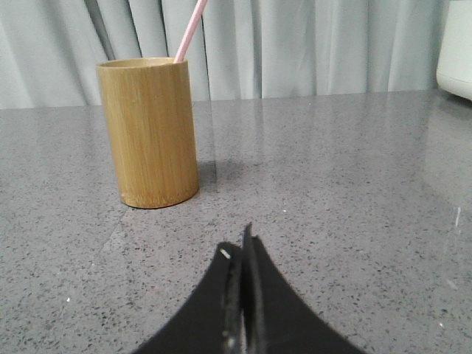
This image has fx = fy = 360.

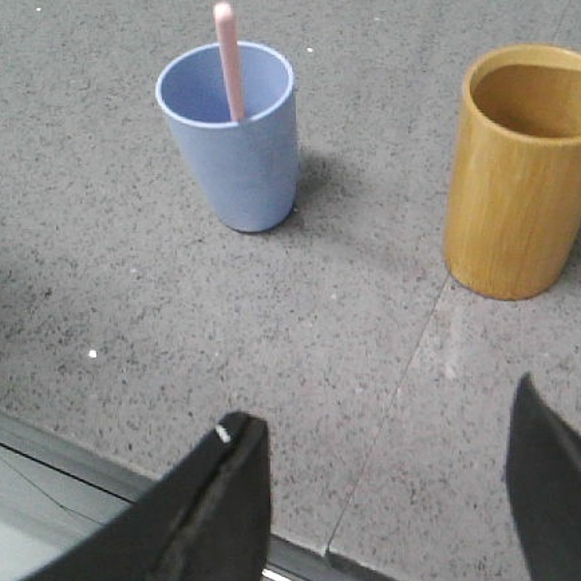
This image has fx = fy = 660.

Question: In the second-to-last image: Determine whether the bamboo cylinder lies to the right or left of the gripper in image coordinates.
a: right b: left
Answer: b

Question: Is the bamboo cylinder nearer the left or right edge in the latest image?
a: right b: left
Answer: a

